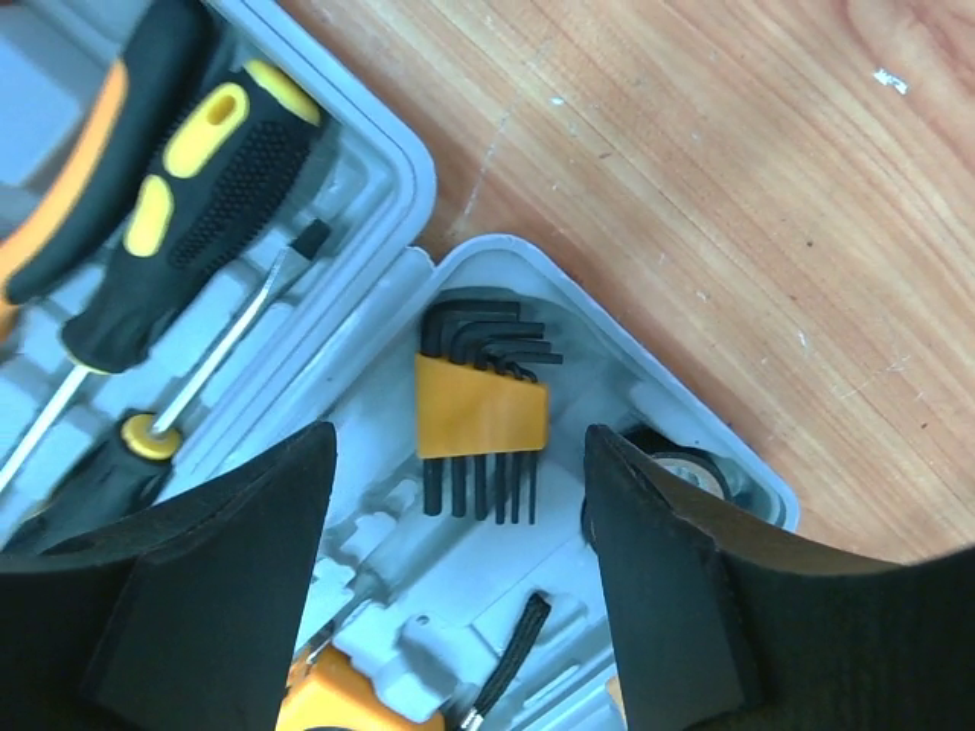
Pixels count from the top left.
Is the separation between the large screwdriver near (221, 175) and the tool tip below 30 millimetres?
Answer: no
